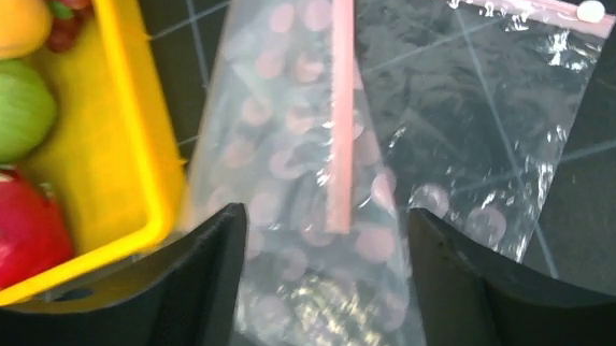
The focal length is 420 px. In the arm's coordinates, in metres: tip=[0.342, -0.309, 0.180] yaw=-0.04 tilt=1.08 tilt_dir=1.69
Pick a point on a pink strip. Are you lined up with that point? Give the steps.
Pink strip: at (499, 0)
Where the gripper would land if lowered vertically: (394, 228)
Offset right in the picture ≈ 0.083 m
Offset up in the picture ≈ 0.158 m
Picture right, in the arm's axes = (cos(yaw), sin(yaw)) = (cos(-0.04), sin(-0.04)) = (0.999, -0.040)
Picture up, in the arm's axes = (-sin(yaw), cos(yaw)) = (0.040, 0.999)
Move = offset right × picture right + offset up × picture up = 0.083 × (0.999, -0.040) + 0.158 × (0.040, 0.999) = (0.089, 0.155) m
New position = tip + move = (0.342, -0.309) + (0.089, 0.155) = (0.431, -0.154) m
Length of the move = √(0.089² + 0.155²) = 0.179 m
Lined up (within 0.02 m)? 0.179 ≥ 0.02, so no
